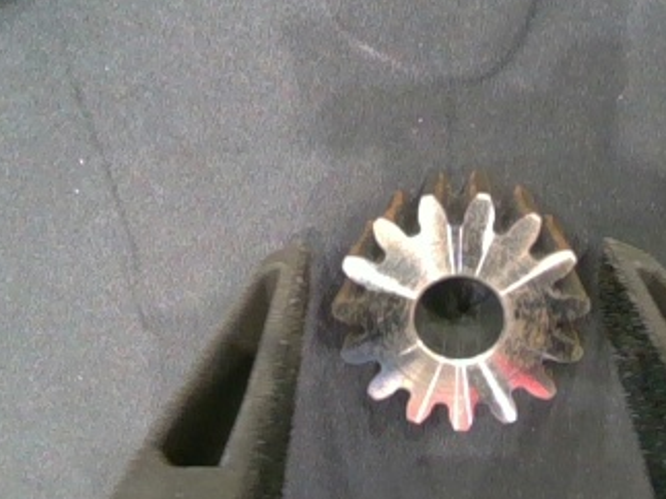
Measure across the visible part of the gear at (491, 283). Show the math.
True size: about 4.1 cm
Opposite edges: (369, 362), (562, 239)
Size in the image = sqrt((562 - 369)^2 + (362 - 239)^2) = 229 px
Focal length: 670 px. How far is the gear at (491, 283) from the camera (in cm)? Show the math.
Distance = focal length * true size / size in the image = 670 * 4.1 / 229 = 12.0 cm
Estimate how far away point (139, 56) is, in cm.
12.6
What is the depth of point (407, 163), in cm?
12.7
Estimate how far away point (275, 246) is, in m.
0.135
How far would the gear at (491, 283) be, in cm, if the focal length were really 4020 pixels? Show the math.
Distance = focal length * true size / size in the image = 4020 * 4.1 / 229 = 72.0 cm
